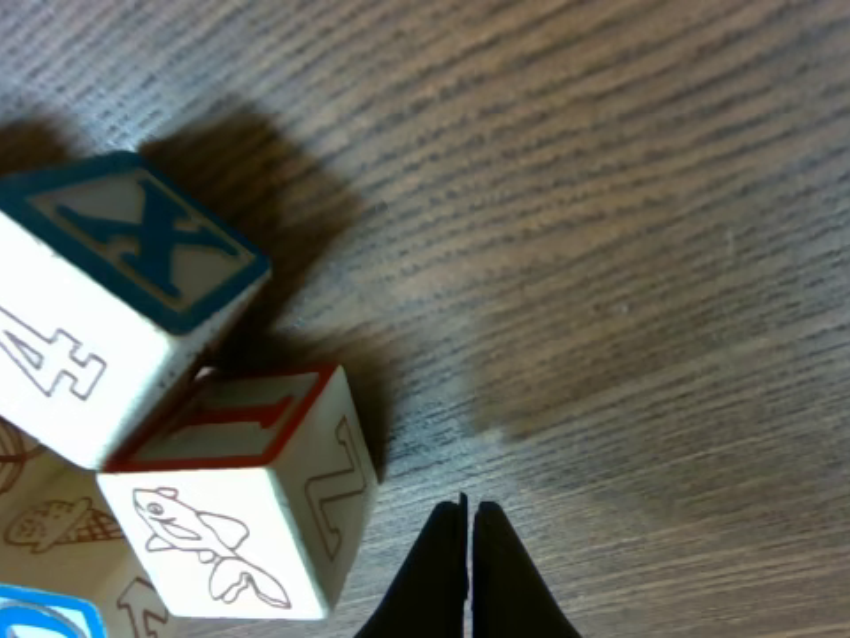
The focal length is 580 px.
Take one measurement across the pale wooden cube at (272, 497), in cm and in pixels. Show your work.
Real span ≈ 4.3 cm
Edge pixels: (118, 515), (377, 486)
Span in the image = √((377 − 118)² + (515 − 486)²) = 261 px
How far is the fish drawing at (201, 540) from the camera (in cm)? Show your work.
Real span ≈ 2.9 cm
Edge pixels: (135, 492), (290, 605)
Span in the image = √((290 − 135)² + (605 − 492)²) = 192 px
Depth = focal length × real span ÷ span in the image = 580 × 2.9 ÷ 192 = 8.8 cm
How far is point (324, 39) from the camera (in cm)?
8.2
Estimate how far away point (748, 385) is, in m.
0.095
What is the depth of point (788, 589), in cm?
11.3
